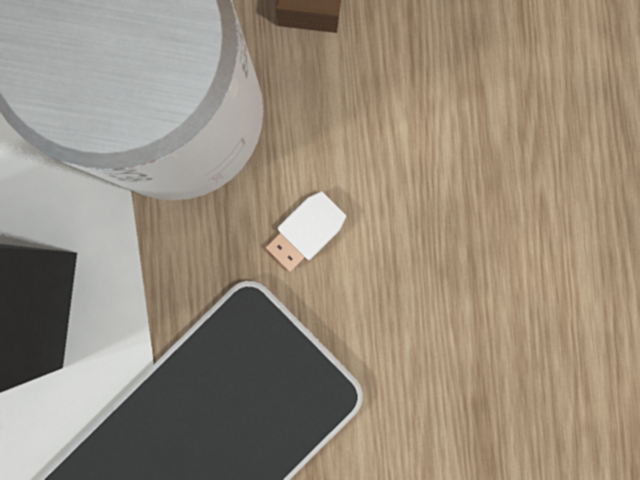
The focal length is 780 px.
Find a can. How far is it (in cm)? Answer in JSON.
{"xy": [133, 90], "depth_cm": 21.8}
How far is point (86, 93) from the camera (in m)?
0.22
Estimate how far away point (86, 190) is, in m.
0.33
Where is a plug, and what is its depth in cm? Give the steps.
Location: (306, 230)
Edges: (278, 260), (333, 204)
Span in pixels = √((333 − 278)² + (260 − 204)²) = 78 px
Physical span ≈ 3.2 cm
Depth = focal length × physical span ÷ span in pixels = 780 × 3.2 ÷ 78 = 32.0 cm
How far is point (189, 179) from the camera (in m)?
0.27
